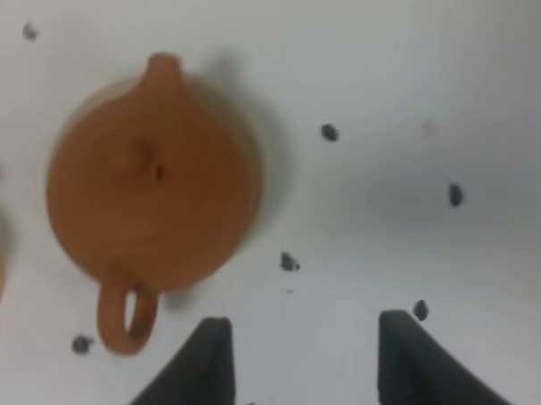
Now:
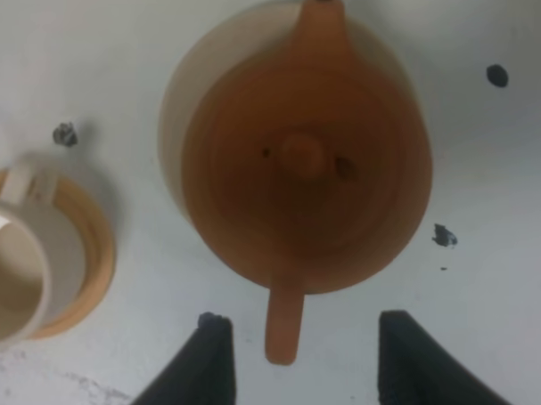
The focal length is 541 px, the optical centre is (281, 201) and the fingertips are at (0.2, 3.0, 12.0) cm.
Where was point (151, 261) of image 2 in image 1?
[33, 287]
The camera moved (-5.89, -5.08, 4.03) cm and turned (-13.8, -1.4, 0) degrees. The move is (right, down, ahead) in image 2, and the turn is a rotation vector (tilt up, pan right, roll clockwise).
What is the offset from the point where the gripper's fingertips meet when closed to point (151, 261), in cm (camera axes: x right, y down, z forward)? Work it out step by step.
Same point in image 1: (33, 287)
Lens distortion: small
Without the rotation = (33, 287) rotated by (13.8, 1.4, 0) degrees = (51, 156)
Shift in y = 156 - 261 = -105 px
Pixels from centre = 156 - 201 = -45 px
Depth = (focal length * move down - pixels from centre * move ahead) / shift = (541 * (-5.08) - (-45) * 4.03) / (-105) = (-2748.28 - (-181.35)) / (-105) = -2566.93 / (-105) = 24.4 cm
Right of the camera = (x - centre x) * depth / focal length = (151 - 281) * 24.4 / 541 = -5.9 cm
Down from the camera = (y - centre y) * depth / focal length = (261 - 201) * 24.4 / 541 = 2.7 cm
Offset = (right, down, depth) - fingertips = (-5.9, 2.7, 24.4) - (0.2, 3.0, 12.0) = (-6.1, -0.3, 12.4) cm
Between the fingers? no
